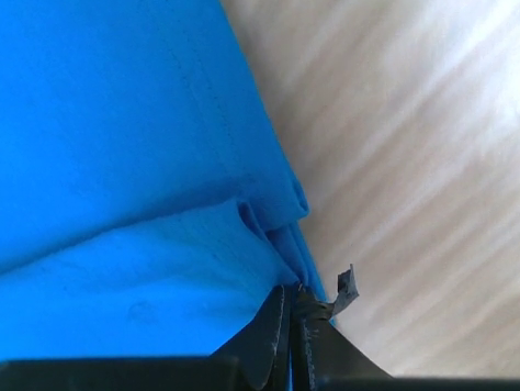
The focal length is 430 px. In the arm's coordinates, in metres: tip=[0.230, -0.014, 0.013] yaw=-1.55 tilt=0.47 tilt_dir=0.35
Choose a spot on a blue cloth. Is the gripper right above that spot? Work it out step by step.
Blue cloth: pixel (126, 202)
Going straight down, the gripper lands at: (296, 285)
Offset right in the image: about -0.060 m
Offset up in the image: about 0.029 m
Image right, in the arm's axes = (cos(yaw), sin(yaw)) = (cos(-1.55), sin(-1.55)) = (0.021, -1.000)
Image up, in the arm's axes = (-sin(yaw), cos(yaw)) = (1.000, 0.021)
Move = offset right * image right + offset up * image up = -0.060 * (0.021, -1.000) + 0.029 * (1.000, 0.021) = (0.028, 0.061) m
Goal = tip + move = (0.230, -0.014) + (0.028, 0.061) = (0.258, 0.047) m
Length of the move = sqrt(0.028^2 + 0.061^2) = 0.067 m
Lined up (within 0.02 m)? 0.067 >= 0.02, so no
